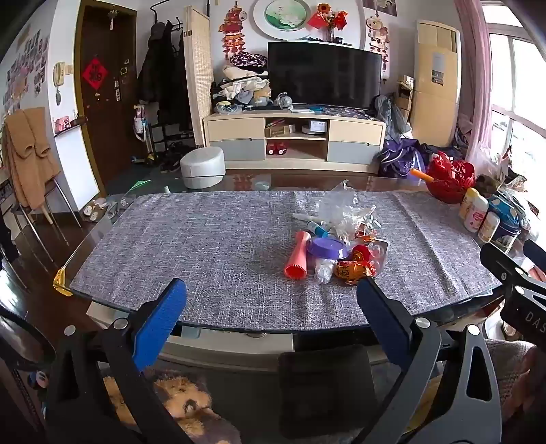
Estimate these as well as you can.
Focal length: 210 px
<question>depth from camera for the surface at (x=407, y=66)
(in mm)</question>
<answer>1422 millimetres</answer>
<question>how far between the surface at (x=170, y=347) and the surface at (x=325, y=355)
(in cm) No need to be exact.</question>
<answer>37 centimetres</answer>
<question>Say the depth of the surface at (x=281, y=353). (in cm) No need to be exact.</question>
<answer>38 centimetres</answer>
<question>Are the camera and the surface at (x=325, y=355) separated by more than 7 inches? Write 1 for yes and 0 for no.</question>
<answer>1</answer>
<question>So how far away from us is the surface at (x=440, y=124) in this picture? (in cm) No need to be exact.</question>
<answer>133 centimetres</answer>
